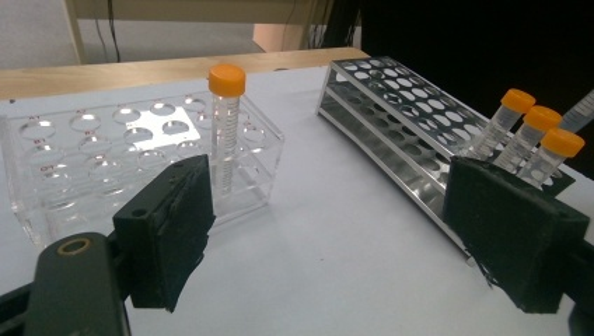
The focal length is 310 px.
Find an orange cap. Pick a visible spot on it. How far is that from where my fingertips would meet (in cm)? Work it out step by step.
Where the fingertips would meet: at (323, 173), depth: about 11.2 cm
Orange cap: at (226, 74), depth: about 17.1 cm
Ahead = object depth - fingertip depth = 17.1 - 11.2 = 5.9 cm
Right of the fingertips: about -4.9 cm
Down from the fingertips: about -5.5 cm
Total distance = sqrt(ahead^2 + right^2 + down^2) = sqrt(5.9^2 + (-4.9)^2 + (-5.5)^2) = 9.4 cm
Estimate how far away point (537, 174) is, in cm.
22.3
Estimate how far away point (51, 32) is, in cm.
175.2
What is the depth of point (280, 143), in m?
0.221
